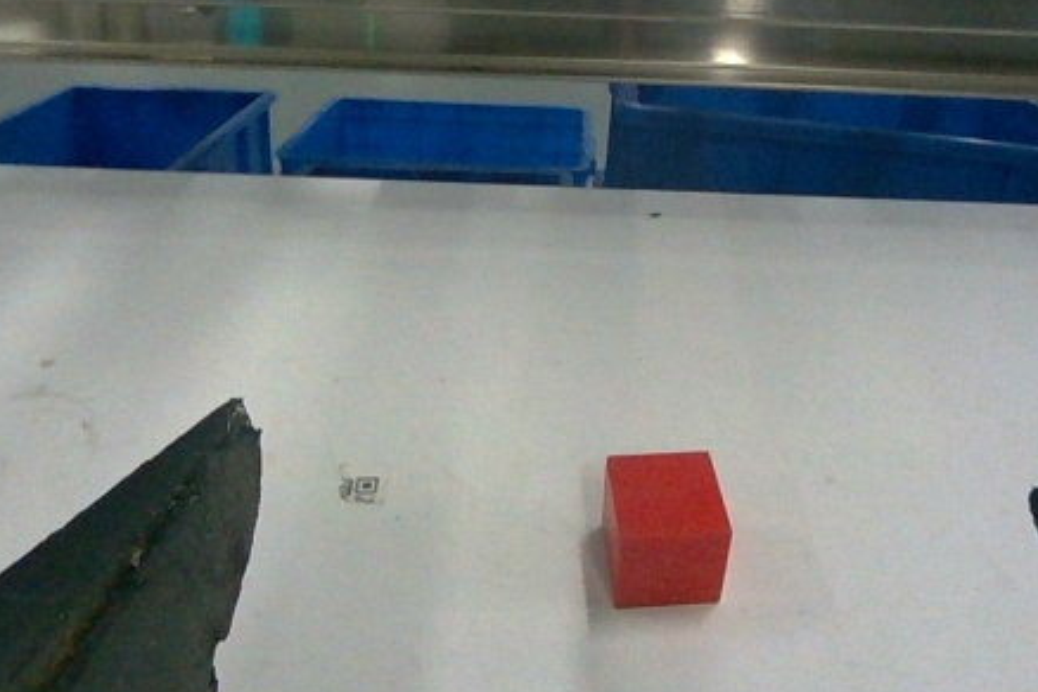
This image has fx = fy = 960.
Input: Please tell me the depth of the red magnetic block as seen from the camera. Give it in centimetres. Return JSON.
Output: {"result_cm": 29.5}
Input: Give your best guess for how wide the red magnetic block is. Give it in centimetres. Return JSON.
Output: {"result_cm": 3.9}
